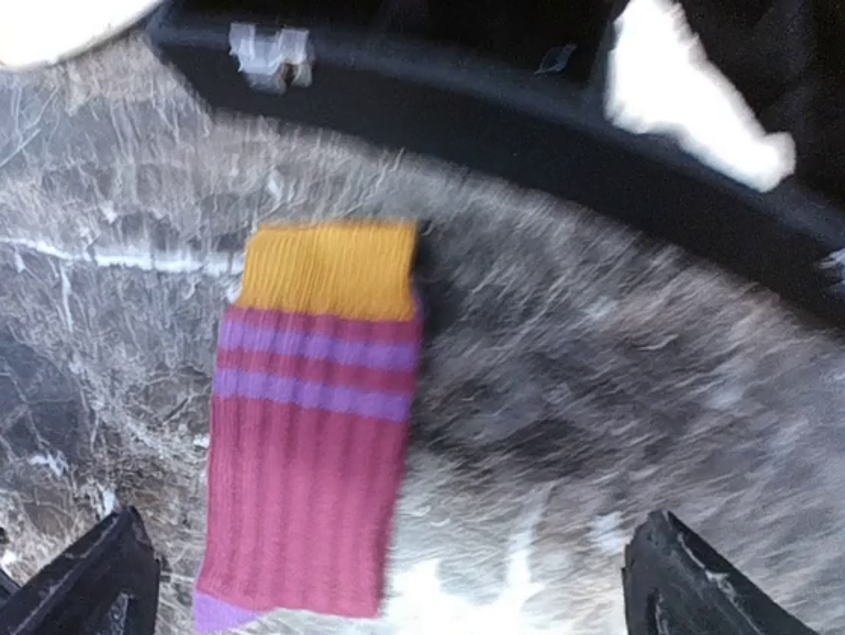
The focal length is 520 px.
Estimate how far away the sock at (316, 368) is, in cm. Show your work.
Real span ≈ 16.0 cm
Endpoints: (296, 608), (328, 225)
Span in the image = sqrt((328 - 296)^2 + (608 - 225)^2) = 384 px
Depth = focal length * real span / span in the image = 520 * 16.0 / 384 = 21.7 cm
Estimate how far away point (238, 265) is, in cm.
22.8
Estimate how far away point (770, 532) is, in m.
0.185
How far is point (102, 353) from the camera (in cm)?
23.5
